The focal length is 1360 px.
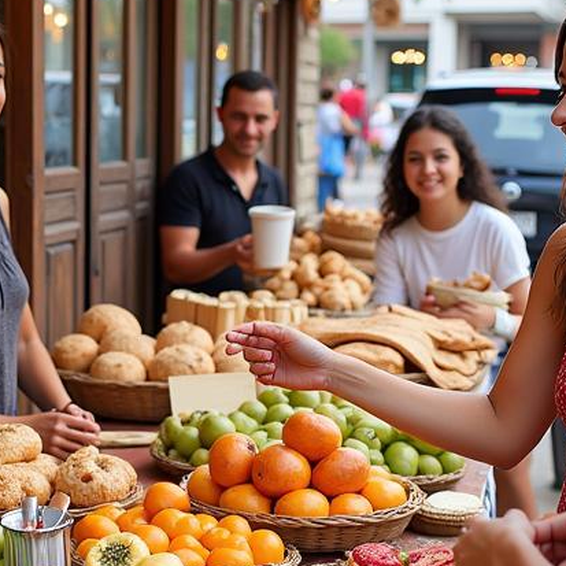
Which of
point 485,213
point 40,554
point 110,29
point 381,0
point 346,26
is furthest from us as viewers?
point 346,26

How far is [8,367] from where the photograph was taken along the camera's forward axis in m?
3.73

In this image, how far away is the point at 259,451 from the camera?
10.2 ft

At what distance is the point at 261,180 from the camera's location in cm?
713

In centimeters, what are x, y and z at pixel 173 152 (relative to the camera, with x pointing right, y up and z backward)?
(-68, 80, -848)

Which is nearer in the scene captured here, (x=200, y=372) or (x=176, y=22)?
(x=200, y=372)

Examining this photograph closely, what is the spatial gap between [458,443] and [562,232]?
1.57ft

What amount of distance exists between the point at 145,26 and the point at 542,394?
590 cm

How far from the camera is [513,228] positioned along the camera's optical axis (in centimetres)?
597

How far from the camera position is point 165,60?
8370 millimetres

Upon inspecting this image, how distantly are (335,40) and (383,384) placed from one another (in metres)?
53.3

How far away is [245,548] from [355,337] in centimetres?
203

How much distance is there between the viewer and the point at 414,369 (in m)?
4.50

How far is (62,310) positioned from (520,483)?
261 centimetres

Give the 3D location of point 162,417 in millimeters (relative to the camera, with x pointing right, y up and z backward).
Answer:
(-378, -421, -4232)

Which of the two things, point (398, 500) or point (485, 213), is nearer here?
point (398, 500)

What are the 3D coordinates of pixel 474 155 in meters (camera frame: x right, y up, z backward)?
(0.81, 0.53, -5.93)

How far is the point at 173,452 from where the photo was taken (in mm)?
3513

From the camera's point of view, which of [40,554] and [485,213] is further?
[485,213]

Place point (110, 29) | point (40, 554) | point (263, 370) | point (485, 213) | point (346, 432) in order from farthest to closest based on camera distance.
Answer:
point (110, 29)
point (485, 213)
point (346, 432)
point (263, 370)
point (40, 554)

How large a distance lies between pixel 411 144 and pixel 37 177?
1.68 metres

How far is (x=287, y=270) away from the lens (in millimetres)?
6180

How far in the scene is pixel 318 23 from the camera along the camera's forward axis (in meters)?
12.8
